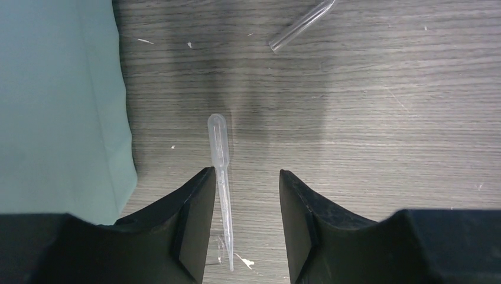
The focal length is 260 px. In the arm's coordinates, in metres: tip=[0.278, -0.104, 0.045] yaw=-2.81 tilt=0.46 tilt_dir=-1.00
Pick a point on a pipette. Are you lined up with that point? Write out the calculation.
Pipette: pixel (216, 122)
Going straight down, the gripper lands at: (250, 150)
Offset right in the picture ~ -0.022 m
Offset up in the picture ~ 0.020 m
Picture right, in the arm's axes = (cos(yaw), sin(yaw)) = (cos(-2.81), sin(-2.81)) = (-0.946, -0.326)
Picture up, in the arm's axes = (-sin(yaw), cos(yaw)) = (0.326, -0.946)
Move = offset right * picture right + offset up * picture up = -0.022 * (-0.946, -0.326) + 0.020 * (0.326, -0.946) = (0.027, -0.012) m
New position = tip + move = (0.278, -0.104) + (0.027, -0.012) = (0.305, -0.116) m
Distance to move = sqrt(0.027**2 + (-0.012)**2) = 0.030 m
Lined up (within 0.02 m)? 0.030 >= 0.02, so no
